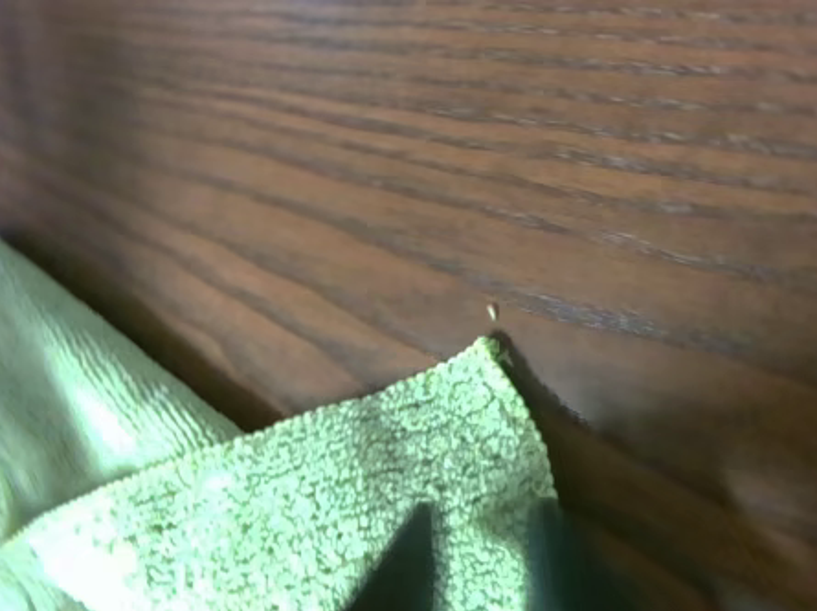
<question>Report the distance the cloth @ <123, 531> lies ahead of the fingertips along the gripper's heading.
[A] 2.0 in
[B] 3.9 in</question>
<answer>A</answer>
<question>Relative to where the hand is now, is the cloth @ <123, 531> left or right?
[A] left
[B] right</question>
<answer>A</answer>
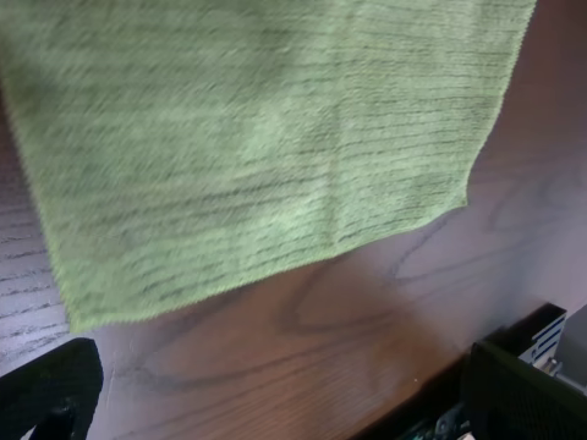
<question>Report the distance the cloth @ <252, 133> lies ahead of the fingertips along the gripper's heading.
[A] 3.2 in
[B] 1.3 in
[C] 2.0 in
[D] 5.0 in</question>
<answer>D</answer>
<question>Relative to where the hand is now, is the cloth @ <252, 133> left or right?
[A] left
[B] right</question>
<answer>A</answer>
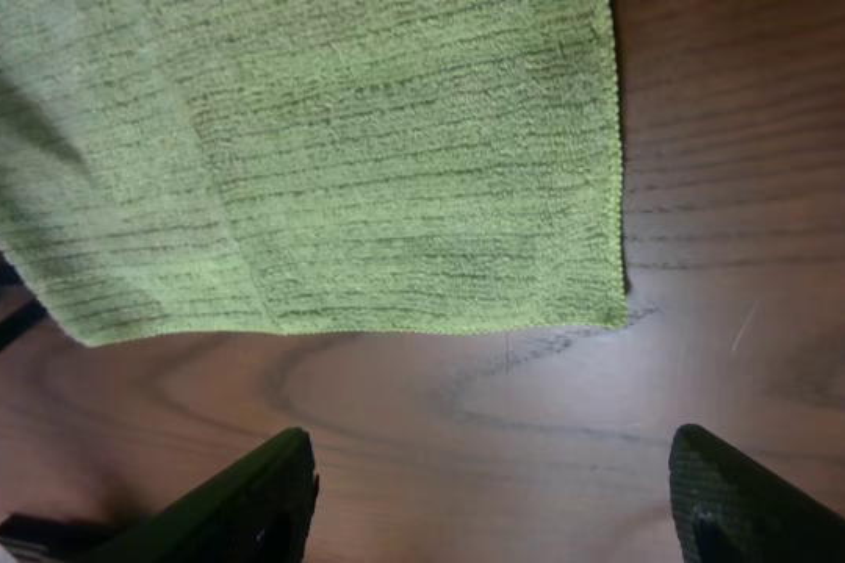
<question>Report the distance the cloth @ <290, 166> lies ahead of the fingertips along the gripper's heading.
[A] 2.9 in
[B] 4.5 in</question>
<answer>B</answer>
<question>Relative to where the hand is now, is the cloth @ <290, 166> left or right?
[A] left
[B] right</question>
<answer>A</answer>
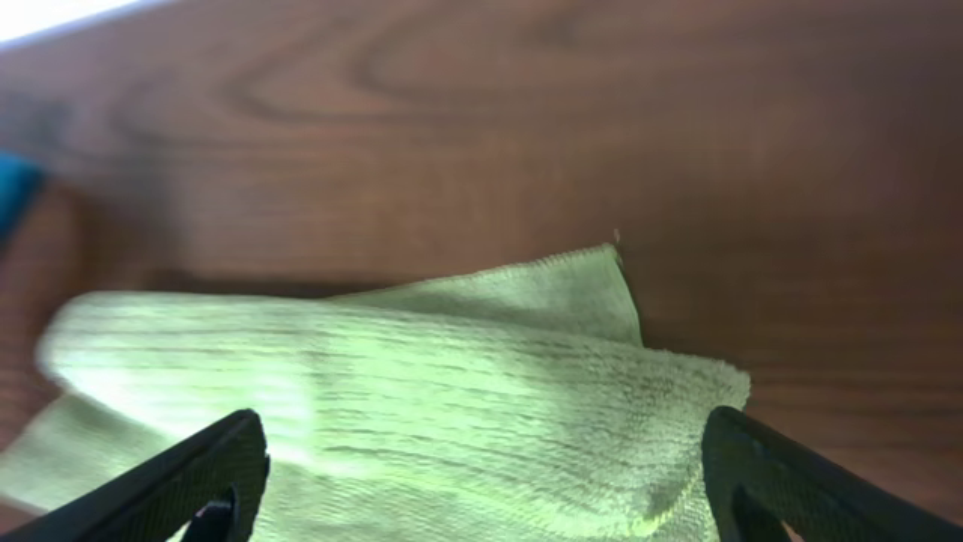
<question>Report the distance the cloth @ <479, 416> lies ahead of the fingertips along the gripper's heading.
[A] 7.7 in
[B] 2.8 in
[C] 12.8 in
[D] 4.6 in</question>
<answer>B</answer>
